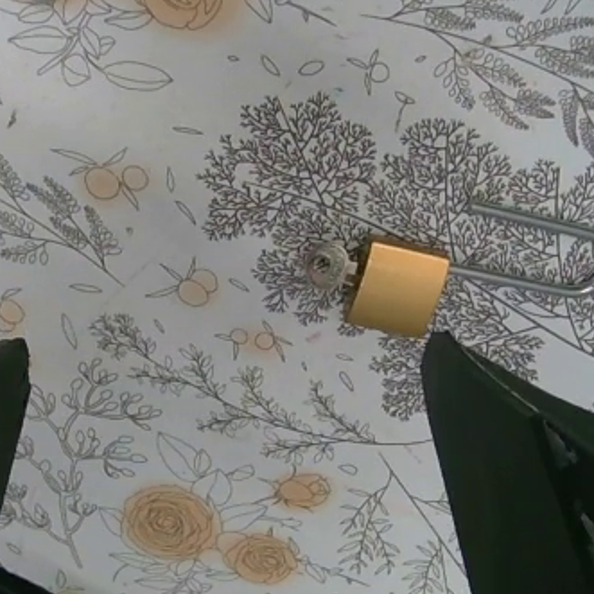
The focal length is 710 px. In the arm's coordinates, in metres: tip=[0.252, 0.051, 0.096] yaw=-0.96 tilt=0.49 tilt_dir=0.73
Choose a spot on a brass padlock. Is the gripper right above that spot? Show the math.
Brass padlock: at (393, 280)
Going straight down, the gripper lands at: (246, 222)
Gap right in the image ~ 0.046 m
Gap up in the image ~ -0.014 m
Image right, in the arm's axes = (cos(yaw), sin(yaw)) = (cos(-0.96), sin(-0.96)) = (0.574, -0.819)
Image up, in the arm's axes = (-sin(yaw), cos(yaw)) = (0.819, 0.574)
Move = gap right * image right + gap up * image up = 0.046 * (0.574, -0.819) + (-0.014) * (0.819, 0.574) = (0.015, -0.046) m
Goal = tip + move = (0.252, 0.051) + (0.015, -0.046) = (0.267, 0.005) m
Length of the move = sqrt(0.015**2 + (-0.046)**2) = 0.048 m
Lined up (within 0.02 m)? 0.048 >= 0.02, so no
